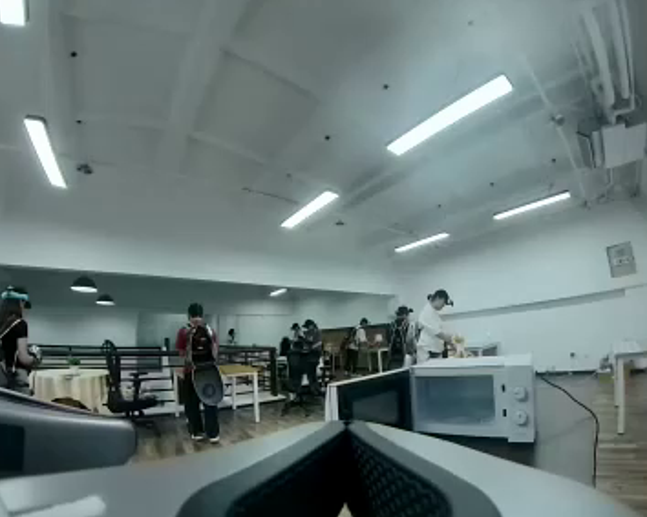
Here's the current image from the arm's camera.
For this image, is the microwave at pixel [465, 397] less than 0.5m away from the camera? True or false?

false

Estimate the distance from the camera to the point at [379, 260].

~6.14m

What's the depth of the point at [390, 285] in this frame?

~6.05m

